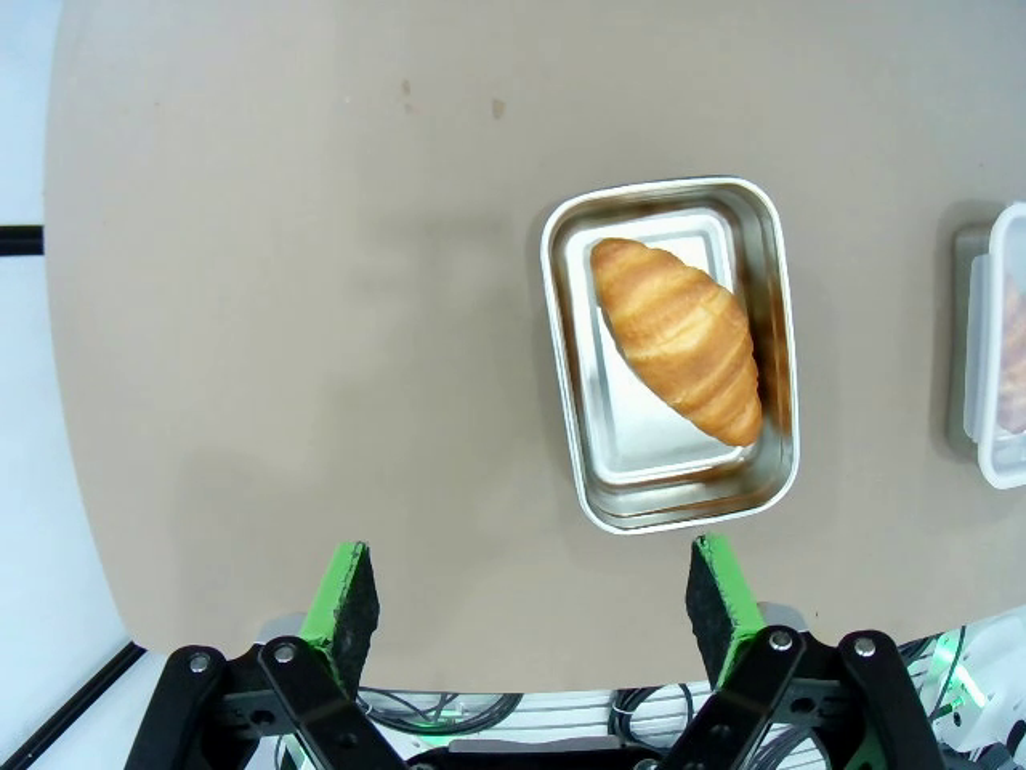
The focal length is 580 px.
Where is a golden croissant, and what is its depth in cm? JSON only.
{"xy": [678, 328], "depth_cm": 29.2}
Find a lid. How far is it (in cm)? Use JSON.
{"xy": [996, 372], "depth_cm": 27.6}
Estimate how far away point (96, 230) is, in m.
0.346
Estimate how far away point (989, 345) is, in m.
0.276
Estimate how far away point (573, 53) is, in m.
0.308
